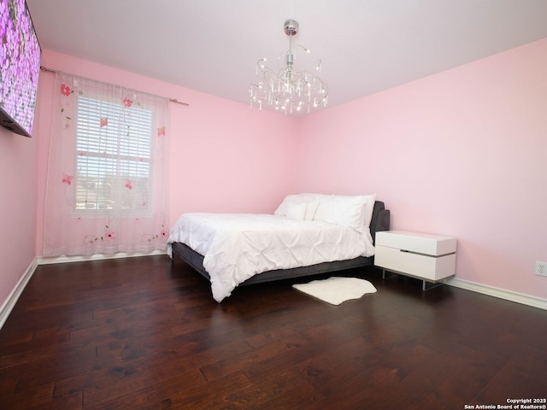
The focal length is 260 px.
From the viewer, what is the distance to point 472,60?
2.72 meters

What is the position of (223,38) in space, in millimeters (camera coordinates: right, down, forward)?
(-488, -1632, 2547)

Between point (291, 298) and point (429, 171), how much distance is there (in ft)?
7.32

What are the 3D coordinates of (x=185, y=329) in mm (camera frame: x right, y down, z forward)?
(-583, 819, 1718)

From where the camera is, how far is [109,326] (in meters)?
1.72

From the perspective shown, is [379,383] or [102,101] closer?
[379,383]

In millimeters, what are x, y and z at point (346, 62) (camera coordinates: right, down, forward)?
(822, -1601, 2934)

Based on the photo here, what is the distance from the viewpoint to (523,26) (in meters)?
2.19

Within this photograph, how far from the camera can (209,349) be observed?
149 centimetres

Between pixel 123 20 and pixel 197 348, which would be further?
pixel 123 20

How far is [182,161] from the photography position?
3852mm

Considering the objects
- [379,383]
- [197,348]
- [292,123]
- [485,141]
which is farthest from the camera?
[292,123]

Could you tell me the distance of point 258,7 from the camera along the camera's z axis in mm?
2113

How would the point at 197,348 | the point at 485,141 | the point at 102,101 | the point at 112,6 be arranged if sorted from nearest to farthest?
the point at 197,348, the point at 112,6, the point at 485,141, the point at 102,101

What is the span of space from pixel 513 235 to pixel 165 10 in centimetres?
373

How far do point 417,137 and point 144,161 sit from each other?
140 inches

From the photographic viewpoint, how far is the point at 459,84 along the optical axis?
2.85m

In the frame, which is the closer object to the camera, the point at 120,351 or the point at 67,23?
the point at 120,351

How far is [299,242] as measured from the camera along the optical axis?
104 inches

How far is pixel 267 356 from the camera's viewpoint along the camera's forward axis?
1.45 m

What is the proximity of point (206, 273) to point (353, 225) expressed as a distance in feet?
5.78

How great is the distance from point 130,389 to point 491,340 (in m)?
2.12

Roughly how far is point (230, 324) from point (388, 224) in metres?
2.48
